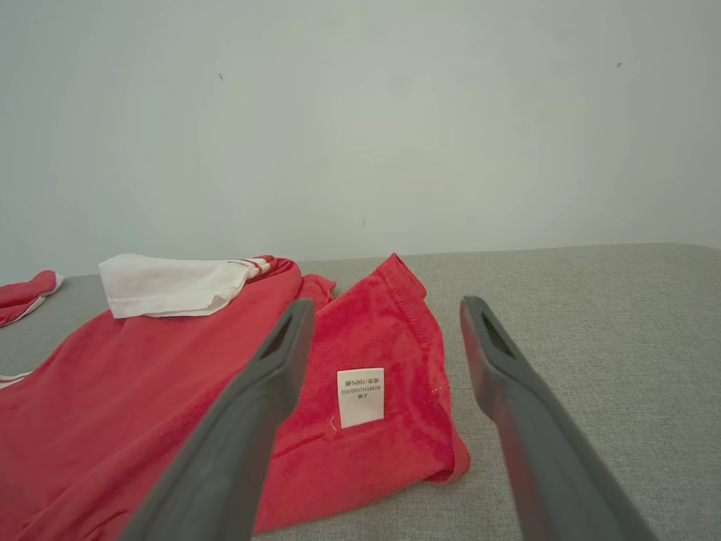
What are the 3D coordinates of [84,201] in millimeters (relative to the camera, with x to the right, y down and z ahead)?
(-514, -127, 746)

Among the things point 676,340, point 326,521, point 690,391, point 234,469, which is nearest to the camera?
point 234,469

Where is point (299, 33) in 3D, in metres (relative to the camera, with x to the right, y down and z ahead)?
(-0.084, -0.335, 0.556)

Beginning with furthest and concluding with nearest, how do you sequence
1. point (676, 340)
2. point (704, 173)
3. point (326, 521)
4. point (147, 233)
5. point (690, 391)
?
point (147, 233) > point (704, 173) > point (676, 340) > point (690, 391) > point (326, 521)

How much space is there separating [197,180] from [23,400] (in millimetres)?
455

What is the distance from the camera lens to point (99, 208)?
74.6cm

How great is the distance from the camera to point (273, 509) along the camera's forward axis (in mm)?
190

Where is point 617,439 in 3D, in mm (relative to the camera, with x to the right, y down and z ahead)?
(147, 96, 187)

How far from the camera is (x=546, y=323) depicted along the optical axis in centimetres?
29.0

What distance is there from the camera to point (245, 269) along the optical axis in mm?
368

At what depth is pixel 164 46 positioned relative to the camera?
1.988 feet

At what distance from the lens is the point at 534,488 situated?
0.196ft

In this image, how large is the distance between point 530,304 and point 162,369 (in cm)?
31.2

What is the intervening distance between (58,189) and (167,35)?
14.68 inches

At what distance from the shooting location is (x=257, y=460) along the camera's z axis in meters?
0.07

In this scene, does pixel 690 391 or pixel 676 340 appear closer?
pixel 690 391

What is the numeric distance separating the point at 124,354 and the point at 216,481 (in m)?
0.32

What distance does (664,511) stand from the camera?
0.15 meters

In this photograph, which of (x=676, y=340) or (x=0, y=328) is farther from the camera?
(x=0, y=328)

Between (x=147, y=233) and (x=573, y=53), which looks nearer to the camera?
(x=573, y=53)

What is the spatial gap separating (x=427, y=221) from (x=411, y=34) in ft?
0.86

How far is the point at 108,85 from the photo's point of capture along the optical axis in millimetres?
649

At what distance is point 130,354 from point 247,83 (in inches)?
17.64
